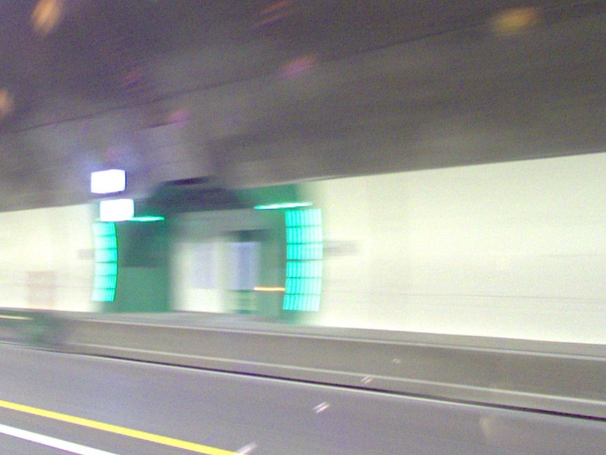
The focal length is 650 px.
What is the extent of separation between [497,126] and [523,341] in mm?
3518

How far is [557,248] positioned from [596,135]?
5.98 ft

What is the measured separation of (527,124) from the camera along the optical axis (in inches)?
459

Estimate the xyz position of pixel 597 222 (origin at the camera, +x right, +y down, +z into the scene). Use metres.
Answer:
(4.56, -0.05, 11.60)

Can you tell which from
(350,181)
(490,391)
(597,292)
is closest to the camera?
(490,391)

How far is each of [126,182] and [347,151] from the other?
235 inches

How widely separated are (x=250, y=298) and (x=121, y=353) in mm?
7039

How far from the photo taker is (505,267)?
40.3 feet

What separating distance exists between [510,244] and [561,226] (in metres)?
0.82

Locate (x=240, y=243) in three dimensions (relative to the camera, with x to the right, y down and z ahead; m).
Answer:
(-1.58, 0.39, 16.40)

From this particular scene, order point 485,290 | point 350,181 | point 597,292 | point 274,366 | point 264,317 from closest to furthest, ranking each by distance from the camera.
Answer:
point 274,366, point 597,292, point 485,290, point 350,181, point 264,317

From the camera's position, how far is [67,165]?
54.6ft

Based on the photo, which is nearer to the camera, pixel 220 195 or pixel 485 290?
pixel 485 290

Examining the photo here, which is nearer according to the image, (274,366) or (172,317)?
(274,366)

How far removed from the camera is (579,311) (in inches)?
457

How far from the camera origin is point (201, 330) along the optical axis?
16.1 meters

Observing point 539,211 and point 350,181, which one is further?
point 350,181

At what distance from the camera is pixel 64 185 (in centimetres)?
1716

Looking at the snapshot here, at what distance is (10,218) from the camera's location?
1880 cm

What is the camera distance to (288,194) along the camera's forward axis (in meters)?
14.1

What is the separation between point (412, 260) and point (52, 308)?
10.5m

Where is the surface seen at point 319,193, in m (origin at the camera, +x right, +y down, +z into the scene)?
(0.29, -0.67, 13.76)

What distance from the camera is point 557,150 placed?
11.6 m
